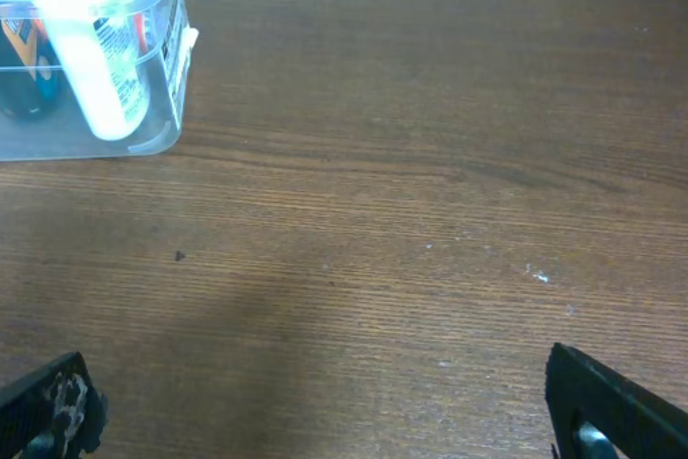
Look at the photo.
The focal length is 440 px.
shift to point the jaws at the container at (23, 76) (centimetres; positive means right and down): [-12.7, -4.7]
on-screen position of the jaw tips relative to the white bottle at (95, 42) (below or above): below
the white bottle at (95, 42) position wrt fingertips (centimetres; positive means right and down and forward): [-8.8, -6.1, +12.7]
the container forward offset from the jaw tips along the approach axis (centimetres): 13.5
